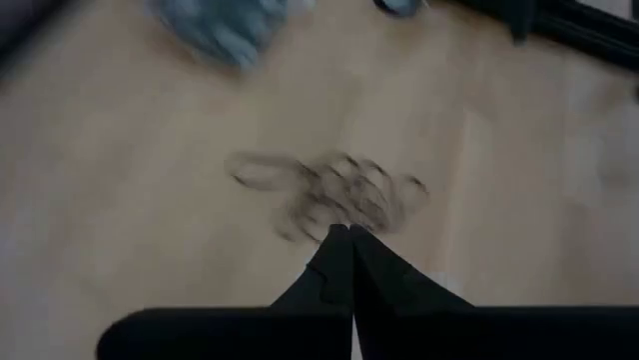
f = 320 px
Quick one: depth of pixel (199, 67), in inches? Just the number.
14.1
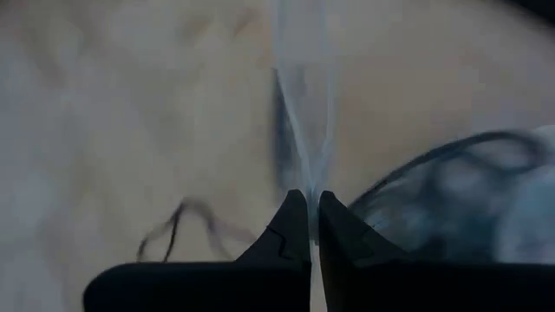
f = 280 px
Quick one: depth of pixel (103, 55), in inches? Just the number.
13.1
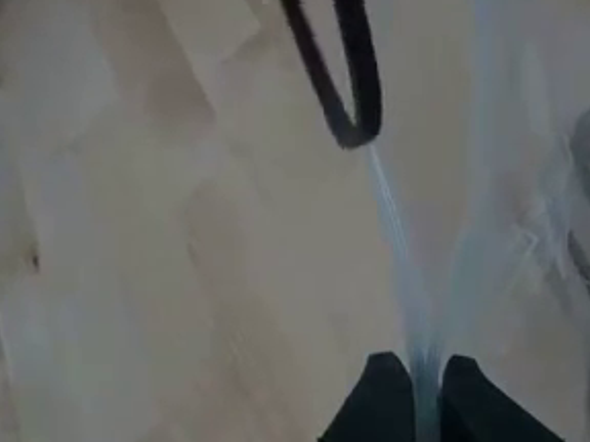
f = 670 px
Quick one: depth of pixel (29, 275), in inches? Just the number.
14.8
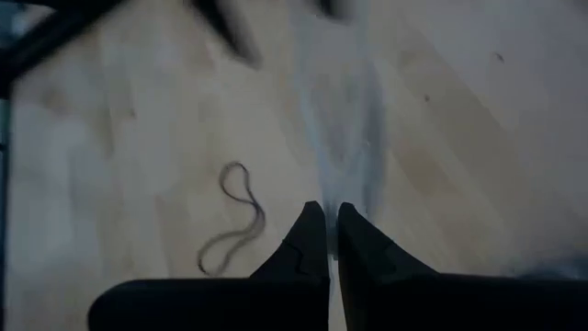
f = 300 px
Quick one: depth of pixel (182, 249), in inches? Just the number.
12.3
